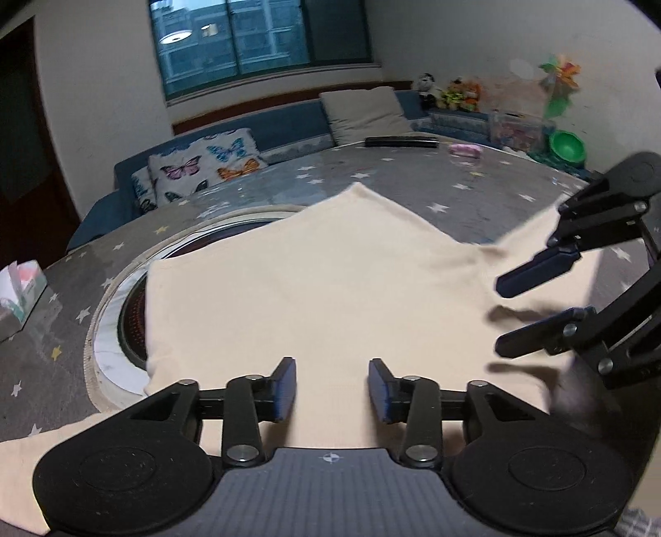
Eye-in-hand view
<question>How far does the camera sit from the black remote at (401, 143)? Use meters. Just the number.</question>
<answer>0.589</answer>
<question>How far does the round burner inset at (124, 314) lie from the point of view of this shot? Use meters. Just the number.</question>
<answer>0.263</answer>
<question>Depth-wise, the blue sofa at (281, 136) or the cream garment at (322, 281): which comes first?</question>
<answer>cream garment</answer>
